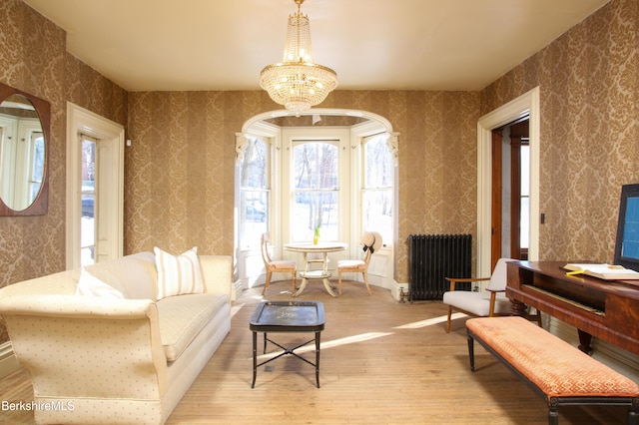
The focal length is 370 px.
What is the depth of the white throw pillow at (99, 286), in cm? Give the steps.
Edges: (77, 285), (125, 297)
Real size ≈ 30.3 cm
Size in the image = √((125 - 77)² + (297 - 285)²) = 49 px
Depth = focal length × real size / size in the image = 370 × 30.3 / 49 = 228.8 cm
